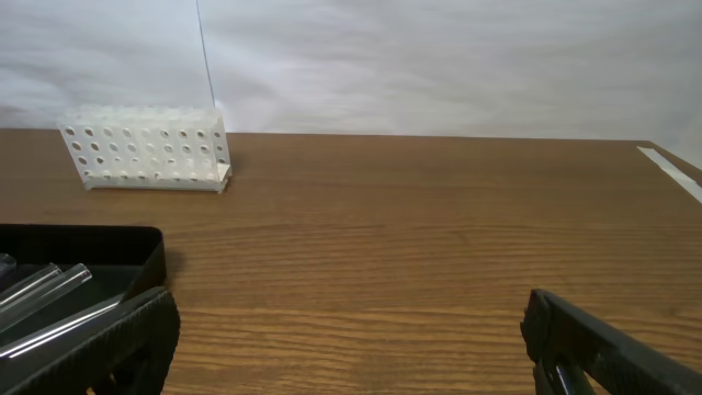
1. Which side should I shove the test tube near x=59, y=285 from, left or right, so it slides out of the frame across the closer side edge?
right
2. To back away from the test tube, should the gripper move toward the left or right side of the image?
right
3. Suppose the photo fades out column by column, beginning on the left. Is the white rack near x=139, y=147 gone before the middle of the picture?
yes
